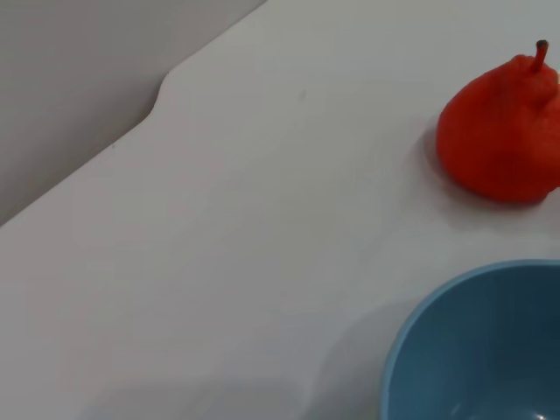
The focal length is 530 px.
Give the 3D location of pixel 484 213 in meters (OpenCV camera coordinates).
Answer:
(0.127, 0.000, 0.324)

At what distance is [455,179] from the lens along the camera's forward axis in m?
0.340

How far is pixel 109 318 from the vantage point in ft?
0.923

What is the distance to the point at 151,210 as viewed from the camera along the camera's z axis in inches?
12.89

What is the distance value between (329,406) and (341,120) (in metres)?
0.202

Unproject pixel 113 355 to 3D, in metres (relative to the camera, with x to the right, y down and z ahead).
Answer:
(-0.080, 0.072, 0.268)

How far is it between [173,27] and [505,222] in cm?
26.6

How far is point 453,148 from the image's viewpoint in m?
0.330

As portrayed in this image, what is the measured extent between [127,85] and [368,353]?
0.252 meters

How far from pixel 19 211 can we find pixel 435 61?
0.323 metres

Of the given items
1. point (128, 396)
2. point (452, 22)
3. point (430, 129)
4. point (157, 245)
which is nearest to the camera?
point (128, 396)

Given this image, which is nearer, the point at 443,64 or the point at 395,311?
the point at 395,311

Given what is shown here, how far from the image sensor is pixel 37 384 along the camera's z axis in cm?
25.9

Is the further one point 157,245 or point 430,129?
point 430,129

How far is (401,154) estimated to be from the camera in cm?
35.6

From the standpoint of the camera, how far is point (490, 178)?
31.8 cm

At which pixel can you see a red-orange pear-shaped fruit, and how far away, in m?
(500, 131), 0.306 m

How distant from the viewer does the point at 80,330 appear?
277mm
